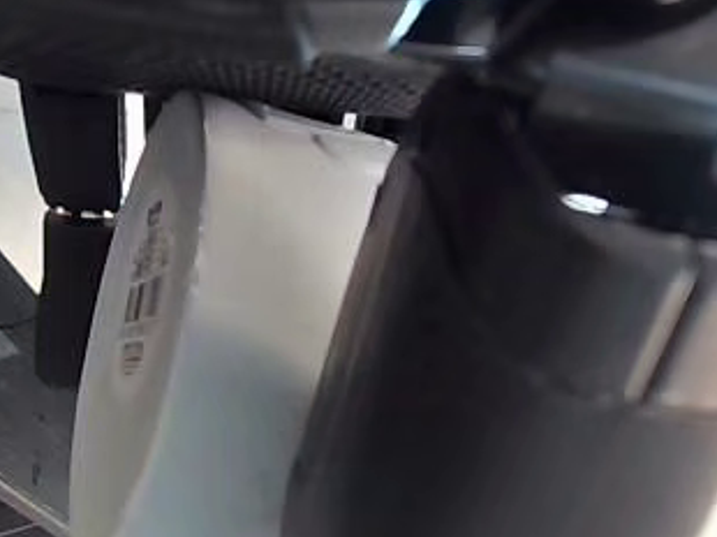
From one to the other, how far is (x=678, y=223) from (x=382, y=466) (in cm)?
3.3

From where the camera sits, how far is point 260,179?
0.085 metres

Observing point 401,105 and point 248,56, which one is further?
point 401,105

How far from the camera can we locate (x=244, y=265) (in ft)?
0.262

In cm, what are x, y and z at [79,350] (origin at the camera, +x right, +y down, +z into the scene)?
(-5.6, 1.7, 13.7)

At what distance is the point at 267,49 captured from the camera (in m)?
0.062

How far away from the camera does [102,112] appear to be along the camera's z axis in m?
0.121

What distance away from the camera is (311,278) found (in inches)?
3.24

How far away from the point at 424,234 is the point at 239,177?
0.112 feet

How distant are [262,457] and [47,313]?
80 millimetres

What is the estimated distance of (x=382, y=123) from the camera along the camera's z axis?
104 millimetres

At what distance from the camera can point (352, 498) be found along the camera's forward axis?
0.064m

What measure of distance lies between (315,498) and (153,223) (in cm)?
4.6

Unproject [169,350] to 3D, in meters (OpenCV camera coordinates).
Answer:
(-0.021, 0.009, 0.077)

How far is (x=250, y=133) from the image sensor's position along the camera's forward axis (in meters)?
0.089

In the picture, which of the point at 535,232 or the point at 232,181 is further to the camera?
the point at 232,181

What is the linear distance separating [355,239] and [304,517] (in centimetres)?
3.3

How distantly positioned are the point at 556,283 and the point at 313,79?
51 mm

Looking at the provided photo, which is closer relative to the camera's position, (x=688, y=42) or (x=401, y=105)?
(x=688, y=42)

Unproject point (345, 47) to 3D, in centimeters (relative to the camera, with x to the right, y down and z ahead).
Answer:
(-0.1, -2.0, 6.4)

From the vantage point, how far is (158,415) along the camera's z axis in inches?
3.00
